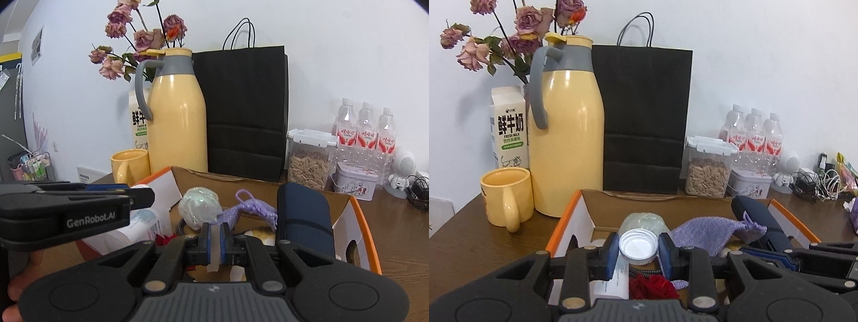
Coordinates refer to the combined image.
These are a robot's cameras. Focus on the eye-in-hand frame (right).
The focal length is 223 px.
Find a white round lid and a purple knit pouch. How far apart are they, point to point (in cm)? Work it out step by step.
White round lid: pixel (637, 247), depth ≈ 14.0 cm
Purple knit pouch: pixel (706, 231), depth ≈ 24.7 cm
Gap in the image plane ≈ 8.1 cm
Depth gap = 24.7 - 14.0 = 10.7 cm
Distance = √(gap in the image plane² + depth gap²) = √(8.1² + 10.7²) = 13.4 cm
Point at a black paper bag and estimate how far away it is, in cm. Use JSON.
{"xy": [644, 118], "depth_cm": 46.5}
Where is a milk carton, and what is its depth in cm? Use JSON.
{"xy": [508, 127], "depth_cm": 39.5}
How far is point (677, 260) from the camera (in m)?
0.103
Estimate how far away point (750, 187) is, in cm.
49.9
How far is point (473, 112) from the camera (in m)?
0.537
